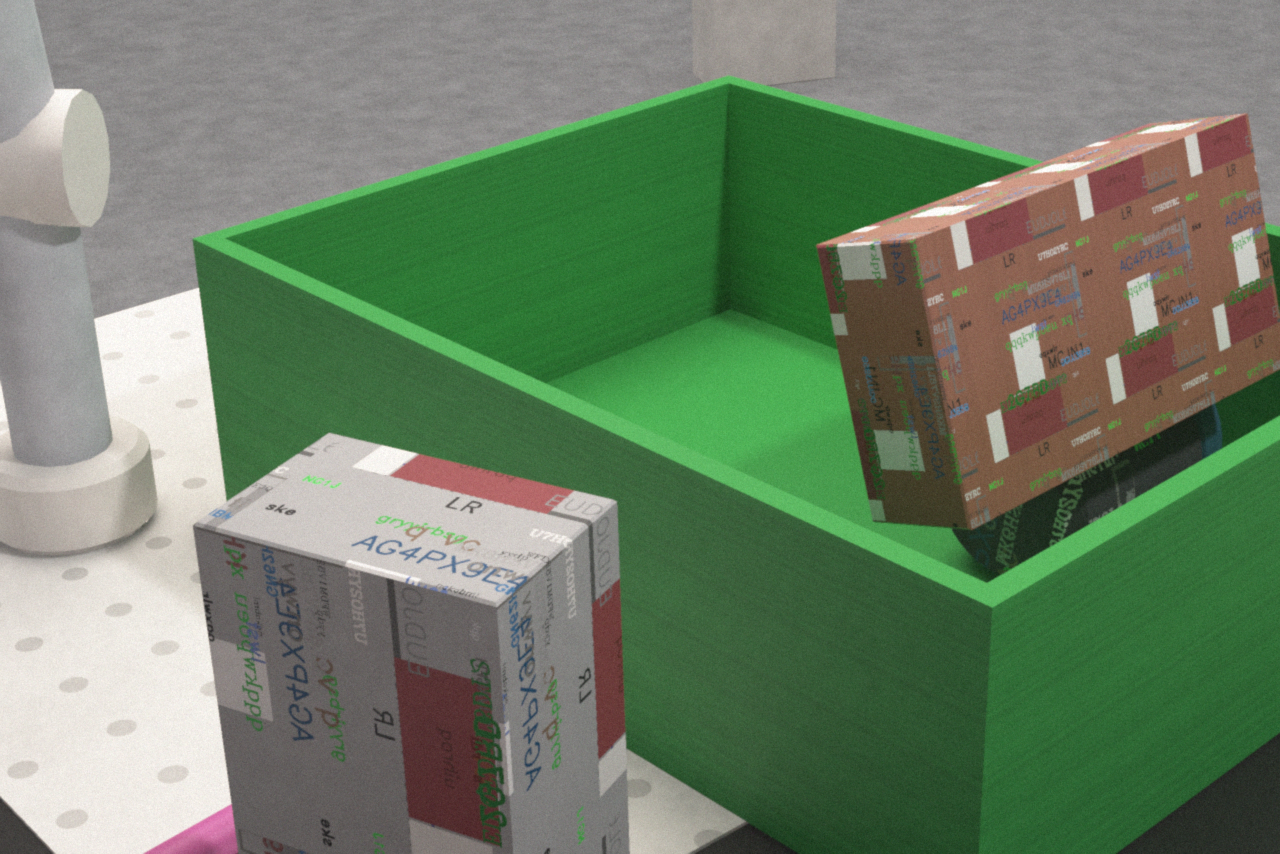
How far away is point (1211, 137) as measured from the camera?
0.745m

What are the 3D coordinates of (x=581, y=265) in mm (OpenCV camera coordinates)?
(-27, -75, 961)

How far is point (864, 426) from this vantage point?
68.7 centimetres

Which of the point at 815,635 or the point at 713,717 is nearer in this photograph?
the point at 815,635

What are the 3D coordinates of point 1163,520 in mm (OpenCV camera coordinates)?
(153, 27, 605)

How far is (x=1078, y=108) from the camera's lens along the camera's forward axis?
4.134 metres

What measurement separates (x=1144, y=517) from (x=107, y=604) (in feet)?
1.345

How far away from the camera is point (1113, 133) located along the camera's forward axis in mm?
3989

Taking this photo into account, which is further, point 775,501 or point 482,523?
point 775,501

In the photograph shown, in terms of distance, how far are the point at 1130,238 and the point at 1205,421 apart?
11.9 cm

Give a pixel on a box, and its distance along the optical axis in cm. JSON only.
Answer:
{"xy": [1051, 318], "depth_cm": 68.9}

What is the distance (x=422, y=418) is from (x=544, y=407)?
0.074 m

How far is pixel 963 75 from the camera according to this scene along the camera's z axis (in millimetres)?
4356

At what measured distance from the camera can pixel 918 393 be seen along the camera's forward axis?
0.664 meters

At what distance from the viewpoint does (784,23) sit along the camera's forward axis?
4.273 metres

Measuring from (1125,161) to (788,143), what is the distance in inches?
11.10

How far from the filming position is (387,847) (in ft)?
1.784

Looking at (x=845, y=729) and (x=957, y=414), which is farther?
(x=957, y=414)
